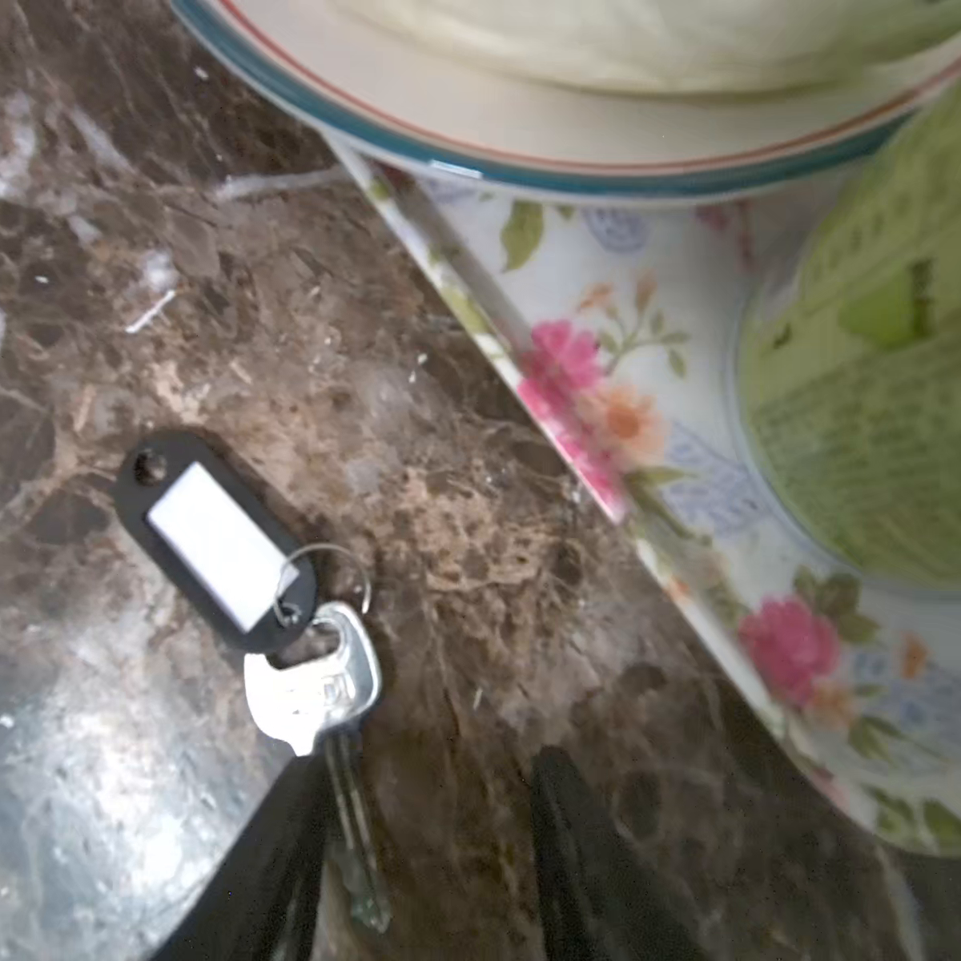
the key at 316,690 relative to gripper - Left 19 millimeters, then up 8 millimeters, then forward 12 millimeters.
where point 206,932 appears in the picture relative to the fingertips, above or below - Below.
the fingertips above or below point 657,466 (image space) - Below.
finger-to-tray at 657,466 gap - 69 millimeters.
